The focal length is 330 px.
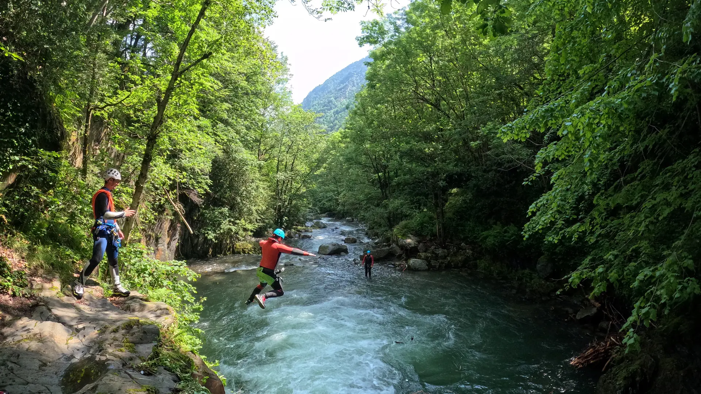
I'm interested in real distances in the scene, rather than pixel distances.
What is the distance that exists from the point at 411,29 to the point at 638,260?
16313 mm

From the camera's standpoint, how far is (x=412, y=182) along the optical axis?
18.8 metres

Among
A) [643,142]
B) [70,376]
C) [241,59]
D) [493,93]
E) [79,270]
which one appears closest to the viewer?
[70,376]

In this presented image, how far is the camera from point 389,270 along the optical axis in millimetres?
17391

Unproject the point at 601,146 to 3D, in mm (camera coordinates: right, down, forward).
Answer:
(3839, -772, 4977)

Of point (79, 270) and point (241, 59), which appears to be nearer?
point (79, 270)

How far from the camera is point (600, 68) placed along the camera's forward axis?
5359 millimetres

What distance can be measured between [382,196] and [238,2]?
61.0 ft

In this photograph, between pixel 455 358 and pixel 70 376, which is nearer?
pixel 70 376

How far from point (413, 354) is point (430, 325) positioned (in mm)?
2002

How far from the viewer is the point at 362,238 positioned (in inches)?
1102

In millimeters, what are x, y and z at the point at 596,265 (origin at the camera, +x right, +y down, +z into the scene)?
(5854, 1638, 7758)

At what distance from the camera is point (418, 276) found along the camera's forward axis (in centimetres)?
1595

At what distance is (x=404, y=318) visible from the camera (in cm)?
1114

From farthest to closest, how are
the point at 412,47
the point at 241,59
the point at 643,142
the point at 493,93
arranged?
1. the point at 412,47
2. the point at 493,93
3. the point at 241,59
4. the point at 643,142

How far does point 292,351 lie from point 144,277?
4.17m

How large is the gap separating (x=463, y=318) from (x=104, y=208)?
10476mm

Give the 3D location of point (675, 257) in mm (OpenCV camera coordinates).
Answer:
(3835, 712, 3840)

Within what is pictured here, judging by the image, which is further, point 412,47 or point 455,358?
point 412,47

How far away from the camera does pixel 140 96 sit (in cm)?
741

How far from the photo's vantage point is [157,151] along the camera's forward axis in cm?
823

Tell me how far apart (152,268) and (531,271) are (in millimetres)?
14230

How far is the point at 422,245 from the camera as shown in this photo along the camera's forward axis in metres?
19.0
